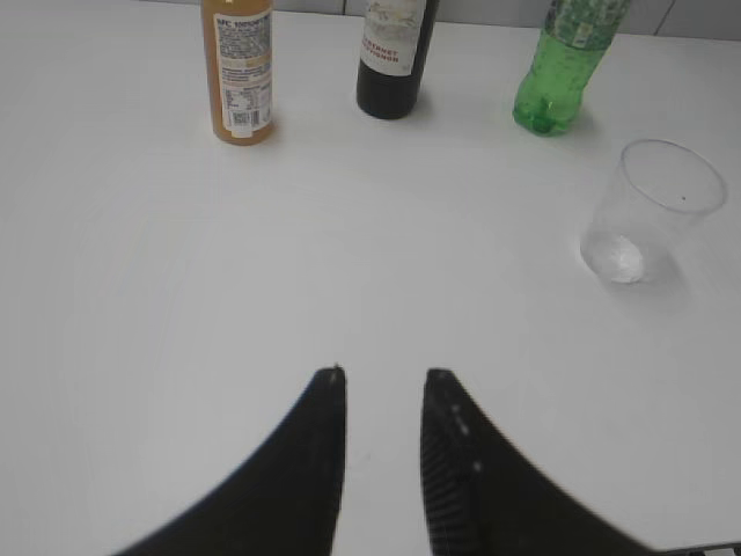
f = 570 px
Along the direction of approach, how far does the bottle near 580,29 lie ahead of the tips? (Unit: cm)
Estimated 40.9 cm.
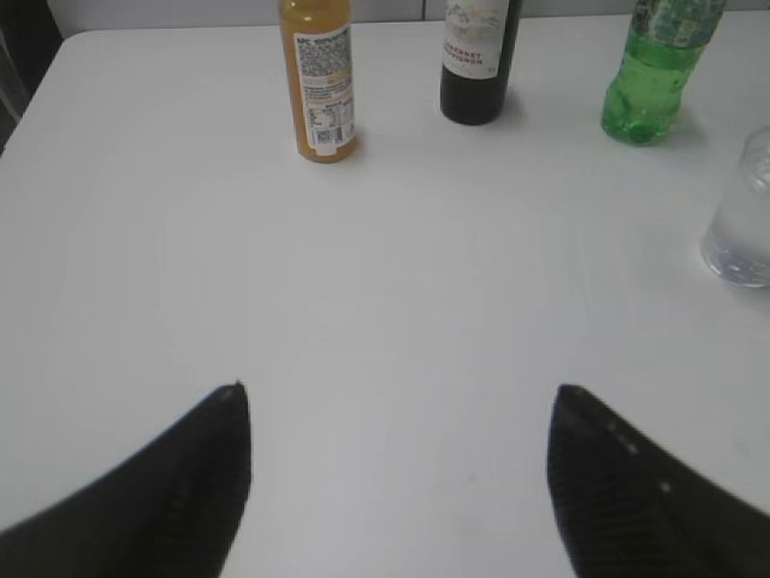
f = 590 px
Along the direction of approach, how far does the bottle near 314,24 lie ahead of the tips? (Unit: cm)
Estimated 32.9 cm.
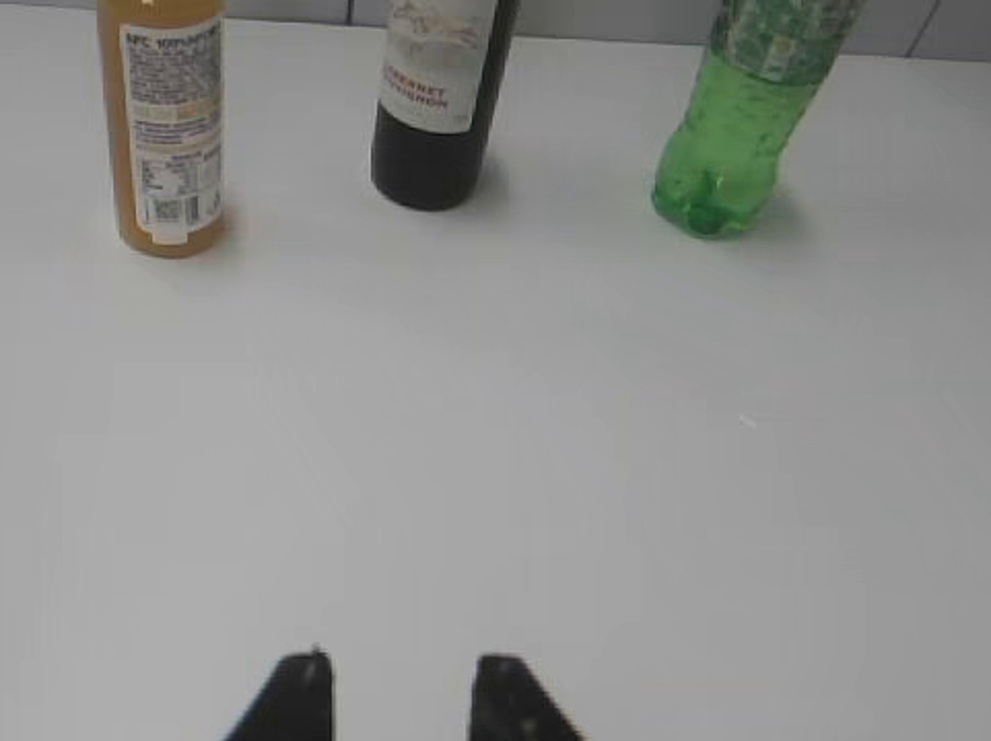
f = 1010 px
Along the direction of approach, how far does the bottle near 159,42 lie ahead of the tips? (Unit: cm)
Estimated 32.6 cm.
